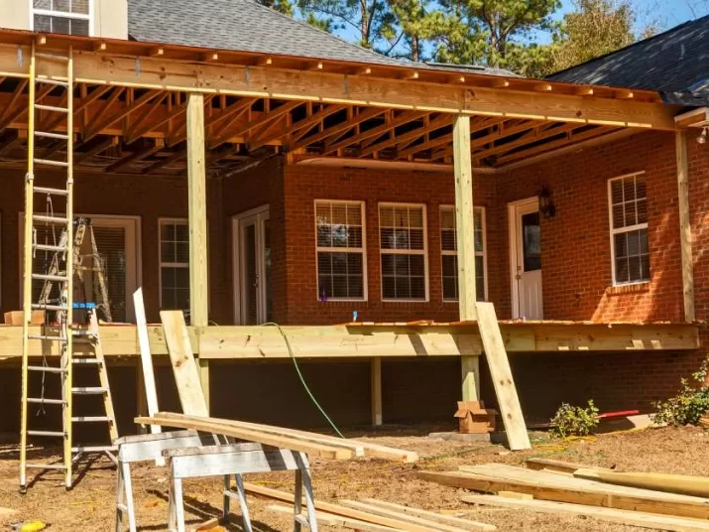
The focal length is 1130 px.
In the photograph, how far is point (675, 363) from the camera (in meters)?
15.7

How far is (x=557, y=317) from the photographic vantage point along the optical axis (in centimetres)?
1783

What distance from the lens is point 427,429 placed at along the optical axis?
51.2 feet

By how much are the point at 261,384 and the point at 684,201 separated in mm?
6779

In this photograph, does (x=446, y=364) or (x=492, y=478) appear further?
(x=446, y=364)

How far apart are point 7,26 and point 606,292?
9.23 m

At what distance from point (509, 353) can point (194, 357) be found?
6.34m

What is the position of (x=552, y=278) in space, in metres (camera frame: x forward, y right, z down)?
(17.92, 3.12, 0.20)

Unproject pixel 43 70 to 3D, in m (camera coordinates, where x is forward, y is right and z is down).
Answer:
(11.92, -3.32, -2.08)

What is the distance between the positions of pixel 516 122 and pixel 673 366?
4.00m

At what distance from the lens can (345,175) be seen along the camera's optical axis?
59.1ft

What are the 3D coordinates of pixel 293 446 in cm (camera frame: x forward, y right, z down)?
(639, -35, 102)

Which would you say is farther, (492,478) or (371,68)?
(371,68)

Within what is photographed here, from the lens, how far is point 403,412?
18052 mm

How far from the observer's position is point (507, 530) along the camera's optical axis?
27.1 ft

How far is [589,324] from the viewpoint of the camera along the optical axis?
14.6 metres

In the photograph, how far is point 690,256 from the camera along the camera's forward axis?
15.3 metres

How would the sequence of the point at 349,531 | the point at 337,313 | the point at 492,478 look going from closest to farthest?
the point at 349,531 < the point at 492,478 < the point at 337,313

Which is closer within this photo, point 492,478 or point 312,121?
point 492,478

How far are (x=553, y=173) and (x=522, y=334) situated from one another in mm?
4366

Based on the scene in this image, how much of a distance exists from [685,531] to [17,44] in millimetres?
8120

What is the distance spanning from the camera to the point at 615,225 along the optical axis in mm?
16701

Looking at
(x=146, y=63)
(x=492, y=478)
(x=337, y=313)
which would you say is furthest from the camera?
(x=337, y=313)
